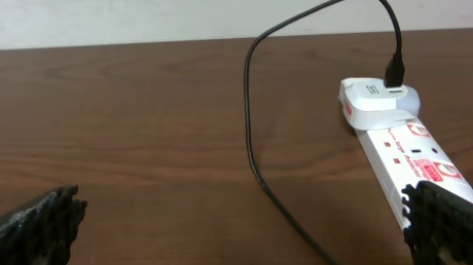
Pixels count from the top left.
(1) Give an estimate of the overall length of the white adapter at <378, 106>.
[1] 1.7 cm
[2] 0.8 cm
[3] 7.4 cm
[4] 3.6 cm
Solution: 3
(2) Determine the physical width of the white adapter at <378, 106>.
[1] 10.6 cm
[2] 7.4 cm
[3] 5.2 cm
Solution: 3
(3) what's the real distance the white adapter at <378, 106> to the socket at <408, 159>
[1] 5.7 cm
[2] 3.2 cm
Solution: 1
